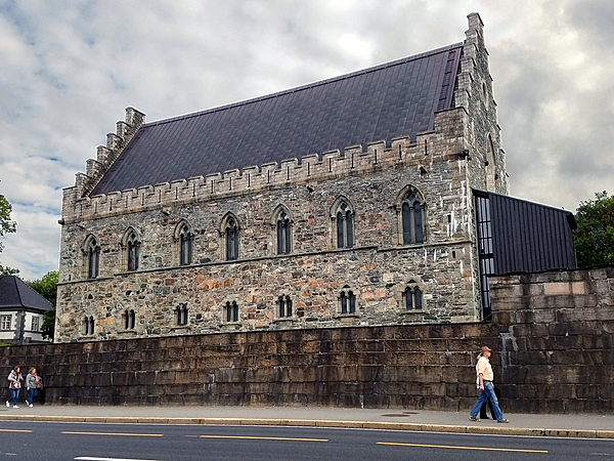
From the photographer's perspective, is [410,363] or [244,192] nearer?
[410,363]

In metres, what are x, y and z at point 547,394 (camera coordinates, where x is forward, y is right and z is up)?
(15.61, 5.62, -3.83)

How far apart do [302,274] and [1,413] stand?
1270 centimetres

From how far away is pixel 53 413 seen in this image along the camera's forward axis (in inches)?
770

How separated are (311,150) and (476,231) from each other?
8842 mm

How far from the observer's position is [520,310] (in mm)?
16297

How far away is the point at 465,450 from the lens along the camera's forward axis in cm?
1016

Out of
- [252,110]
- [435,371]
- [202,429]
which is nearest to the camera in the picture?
[202,429]

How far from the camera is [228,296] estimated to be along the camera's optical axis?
29.9 metres

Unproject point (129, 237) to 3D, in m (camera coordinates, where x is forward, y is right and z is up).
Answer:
(33.41, -8.86, -0.33)

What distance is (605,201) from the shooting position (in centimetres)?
4262

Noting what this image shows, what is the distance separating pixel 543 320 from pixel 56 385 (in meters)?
15.9

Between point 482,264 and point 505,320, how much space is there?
32.3 feet

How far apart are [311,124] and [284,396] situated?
17.2 meters

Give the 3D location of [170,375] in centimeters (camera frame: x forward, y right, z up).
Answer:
(2022, -413, -437)

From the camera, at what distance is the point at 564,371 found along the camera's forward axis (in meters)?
15.6

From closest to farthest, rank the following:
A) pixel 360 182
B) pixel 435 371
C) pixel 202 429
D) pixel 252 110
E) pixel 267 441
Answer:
pixel 267 441 → pixel 202 429 → pixel 435 371 → pixel 360 182 → pixel 252 110

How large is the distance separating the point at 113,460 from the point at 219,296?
2112 cm

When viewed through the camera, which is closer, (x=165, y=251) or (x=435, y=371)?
(x=435, y=371)

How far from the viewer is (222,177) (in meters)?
31.1

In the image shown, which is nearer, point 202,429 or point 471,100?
point 202,429

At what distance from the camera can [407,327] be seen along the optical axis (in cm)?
1752

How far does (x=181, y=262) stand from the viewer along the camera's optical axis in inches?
1251
